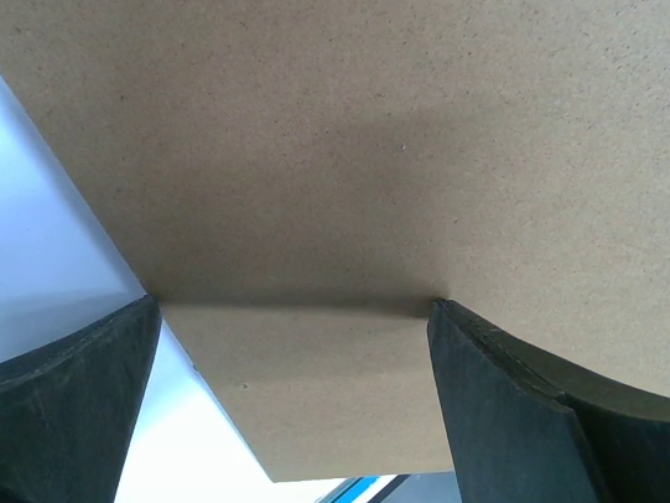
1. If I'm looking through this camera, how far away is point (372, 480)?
30.5 cm
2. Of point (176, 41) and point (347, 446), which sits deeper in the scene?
point (347, 446)
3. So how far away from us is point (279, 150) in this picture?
11.9 cm
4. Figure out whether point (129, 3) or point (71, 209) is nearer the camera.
point (129, 3)
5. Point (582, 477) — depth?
6.7 cm
